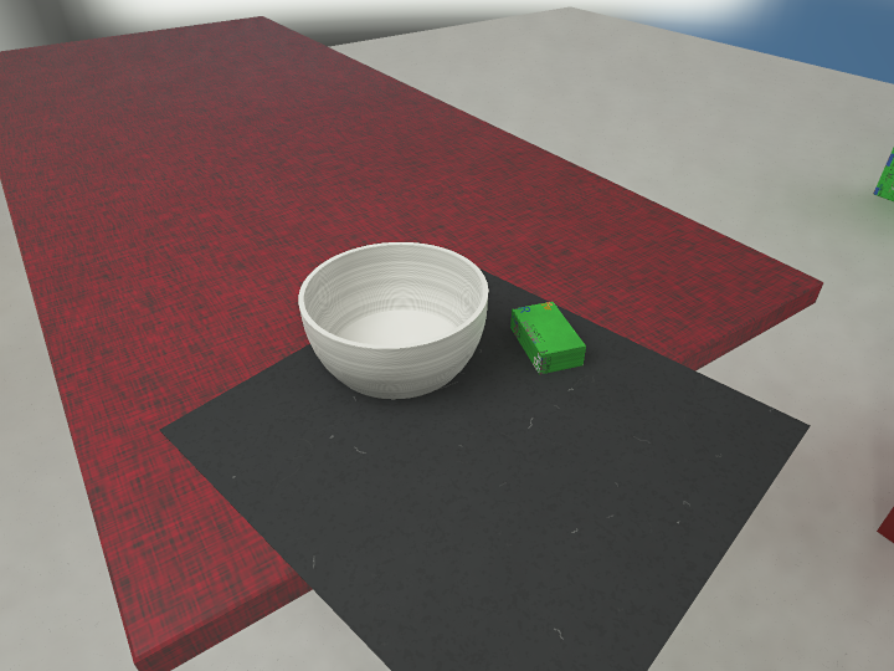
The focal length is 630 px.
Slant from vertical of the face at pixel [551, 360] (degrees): 0
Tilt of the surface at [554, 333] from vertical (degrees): 90
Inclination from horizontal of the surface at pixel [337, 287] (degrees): 81
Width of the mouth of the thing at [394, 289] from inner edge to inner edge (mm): 149
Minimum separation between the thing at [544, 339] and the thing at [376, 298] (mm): 36
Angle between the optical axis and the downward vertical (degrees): 52
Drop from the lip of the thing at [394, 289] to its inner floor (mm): 64
